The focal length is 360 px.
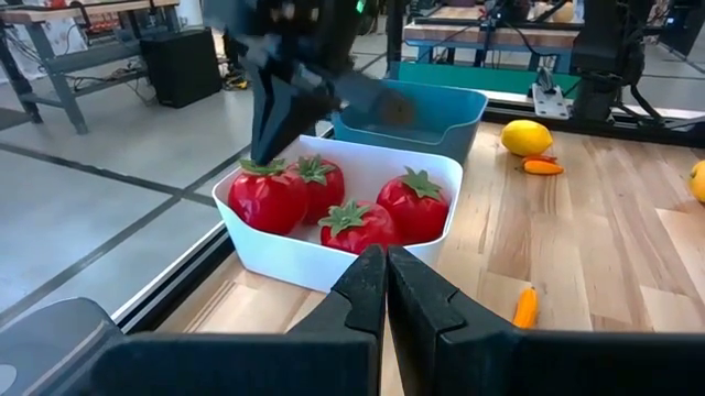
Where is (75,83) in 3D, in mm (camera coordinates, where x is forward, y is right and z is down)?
(3101, -2454, -1037)

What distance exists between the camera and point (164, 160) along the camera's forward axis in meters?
2.451

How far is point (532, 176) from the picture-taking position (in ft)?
1.547

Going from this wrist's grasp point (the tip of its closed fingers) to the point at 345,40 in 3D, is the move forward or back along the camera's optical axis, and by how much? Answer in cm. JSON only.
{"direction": "forward", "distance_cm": 13.4}

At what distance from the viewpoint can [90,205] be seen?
78.11 inches

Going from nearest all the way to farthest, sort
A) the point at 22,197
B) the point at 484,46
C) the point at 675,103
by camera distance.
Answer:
the point at 484,46 < the point at 22,197 < the point at 675,103

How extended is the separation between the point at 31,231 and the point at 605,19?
2.406 meters

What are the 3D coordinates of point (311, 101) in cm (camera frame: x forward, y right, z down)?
(25.9, -3.2, -7.2)

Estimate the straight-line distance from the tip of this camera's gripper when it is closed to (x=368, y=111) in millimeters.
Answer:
125

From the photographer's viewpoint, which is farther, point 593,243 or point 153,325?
point 593,243

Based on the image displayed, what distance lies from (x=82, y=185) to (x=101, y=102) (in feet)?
5.618

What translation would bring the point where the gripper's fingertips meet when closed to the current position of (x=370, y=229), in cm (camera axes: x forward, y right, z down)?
(17.5, 0.3, 0.4)

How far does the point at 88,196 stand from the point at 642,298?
2.520 meters

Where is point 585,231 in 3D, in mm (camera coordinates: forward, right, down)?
(374, 244, 32)

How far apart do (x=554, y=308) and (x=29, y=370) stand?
14.04 inches

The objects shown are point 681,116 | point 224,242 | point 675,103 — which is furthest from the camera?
point 675,103

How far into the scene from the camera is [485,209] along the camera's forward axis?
1.350ft

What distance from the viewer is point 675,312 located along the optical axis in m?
0.287

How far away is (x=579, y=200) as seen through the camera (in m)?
0.423

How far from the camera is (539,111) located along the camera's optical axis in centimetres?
60.8

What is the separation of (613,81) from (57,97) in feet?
12.260

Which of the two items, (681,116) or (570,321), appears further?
(681,116)

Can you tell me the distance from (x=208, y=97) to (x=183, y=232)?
2.253 meters

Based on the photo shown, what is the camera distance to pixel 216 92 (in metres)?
3.649

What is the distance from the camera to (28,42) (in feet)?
9.111

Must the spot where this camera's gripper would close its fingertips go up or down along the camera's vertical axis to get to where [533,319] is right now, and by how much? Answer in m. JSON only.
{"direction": "down", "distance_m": 0.074}

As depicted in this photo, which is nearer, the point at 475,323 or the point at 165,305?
the point at 475,323
